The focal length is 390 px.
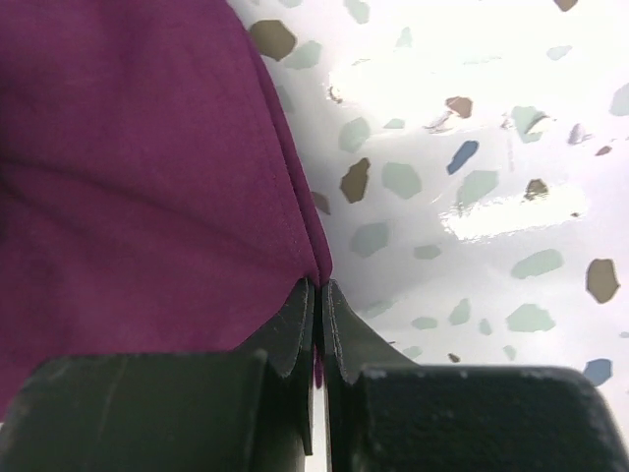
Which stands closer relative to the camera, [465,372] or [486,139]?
[465,372]

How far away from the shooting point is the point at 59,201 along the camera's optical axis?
0.506ft

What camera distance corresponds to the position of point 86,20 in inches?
5.90

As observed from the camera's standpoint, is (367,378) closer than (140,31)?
Yes

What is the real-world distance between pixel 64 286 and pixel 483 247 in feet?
0.592

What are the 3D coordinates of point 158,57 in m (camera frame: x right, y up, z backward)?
(-0.060, 0.068, -0.141)

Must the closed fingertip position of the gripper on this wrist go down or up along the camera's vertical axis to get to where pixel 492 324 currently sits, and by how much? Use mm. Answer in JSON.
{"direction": "down", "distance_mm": 21}

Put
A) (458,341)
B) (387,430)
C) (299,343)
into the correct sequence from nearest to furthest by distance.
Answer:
(387,430) < (299,343) < (458,341)

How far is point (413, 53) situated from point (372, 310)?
4.56 inches

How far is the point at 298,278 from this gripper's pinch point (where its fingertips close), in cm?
1.2

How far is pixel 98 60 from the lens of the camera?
14.7cm

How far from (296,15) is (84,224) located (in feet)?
0.400

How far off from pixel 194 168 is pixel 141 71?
43mm

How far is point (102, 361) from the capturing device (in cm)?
3.4

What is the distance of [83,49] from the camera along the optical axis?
147 millimetres

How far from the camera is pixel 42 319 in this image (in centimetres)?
16.6

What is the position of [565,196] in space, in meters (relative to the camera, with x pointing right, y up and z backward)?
(0.100, 0.019, -0.158)

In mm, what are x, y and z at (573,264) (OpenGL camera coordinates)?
(108, -9, -165)

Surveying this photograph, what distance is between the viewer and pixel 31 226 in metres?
0.159

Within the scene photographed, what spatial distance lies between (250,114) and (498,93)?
9.8 cm

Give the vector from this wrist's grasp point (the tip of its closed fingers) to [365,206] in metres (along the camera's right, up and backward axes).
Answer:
(0.021, 0.034, -0.028)

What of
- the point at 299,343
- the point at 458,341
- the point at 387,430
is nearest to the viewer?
the point at 387,430

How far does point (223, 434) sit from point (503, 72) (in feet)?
0.541

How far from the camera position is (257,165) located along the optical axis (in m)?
0.136

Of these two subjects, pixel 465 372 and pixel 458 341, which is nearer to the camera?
pixel 465 372

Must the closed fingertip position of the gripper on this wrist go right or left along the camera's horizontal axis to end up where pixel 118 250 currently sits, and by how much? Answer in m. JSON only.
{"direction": "left", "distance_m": 0.080}

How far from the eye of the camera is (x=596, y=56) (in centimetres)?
14.2
